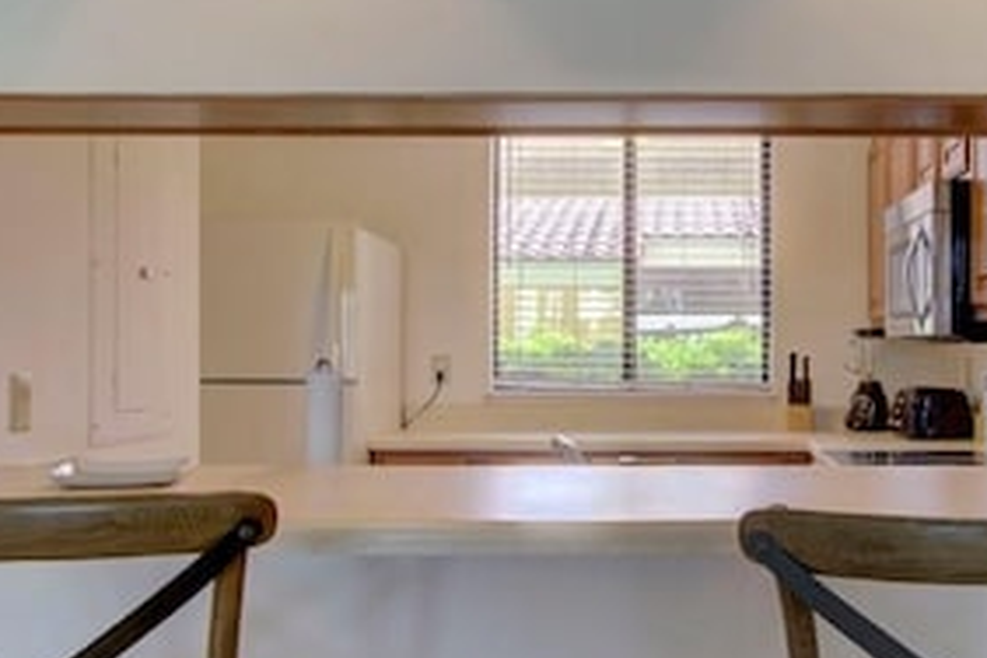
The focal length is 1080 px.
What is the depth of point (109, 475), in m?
1.564
